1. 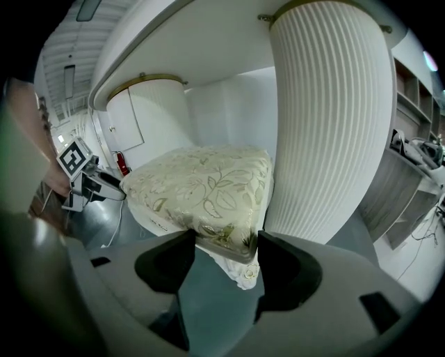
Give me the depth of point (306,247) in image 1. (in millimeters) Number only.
52
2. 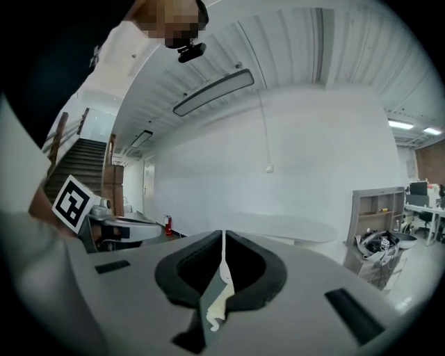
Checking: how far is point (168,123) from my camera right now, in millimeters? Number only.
2202
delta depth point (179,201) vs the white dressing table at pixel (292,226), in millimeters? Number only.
1034
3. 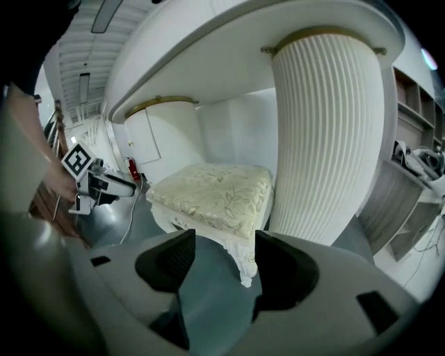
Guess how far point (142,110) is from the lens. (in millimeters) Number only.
333
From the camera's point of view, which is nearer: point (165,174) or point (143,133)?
point (143,133)
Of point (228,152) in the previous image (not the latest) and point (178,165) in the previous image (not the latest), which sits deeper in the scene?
point (178,165) in the previous image (not the latest)
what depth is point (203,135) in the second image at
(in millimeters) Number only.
1855
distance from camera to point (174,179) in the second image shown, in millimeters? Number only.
2205
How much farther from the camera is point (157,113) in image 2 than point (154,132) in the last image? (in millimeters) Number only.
1376
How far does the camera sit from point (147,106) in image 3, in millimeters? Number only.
334
